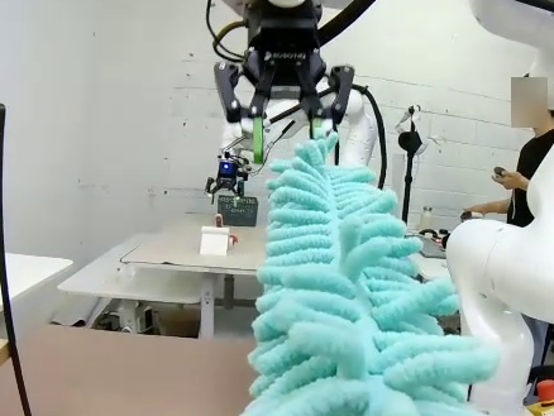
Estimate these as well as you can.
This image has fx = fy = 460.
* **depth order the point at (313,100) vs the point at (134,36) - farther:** the point at (134,36)
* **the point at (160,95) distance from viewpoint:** 3.13 meters
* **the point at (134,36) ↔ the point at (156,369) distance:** 2.96 meters
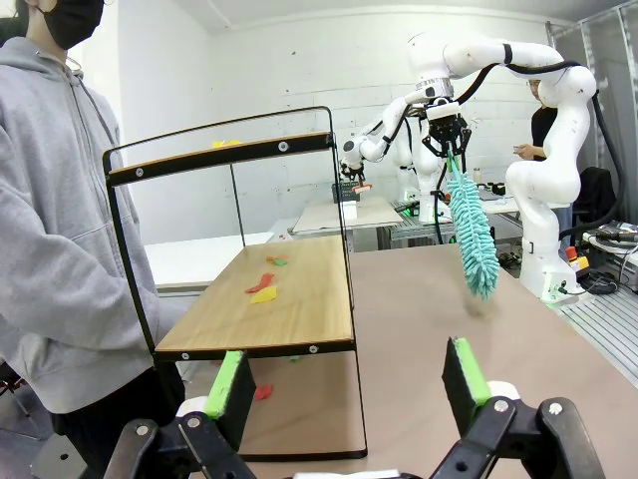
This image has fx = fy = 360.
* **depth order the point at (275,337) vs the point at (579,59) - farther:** the point at (579,59)
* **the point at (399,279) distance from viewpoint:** 0.87 meters
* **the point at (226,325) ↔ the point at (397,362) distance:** 0.29 meters
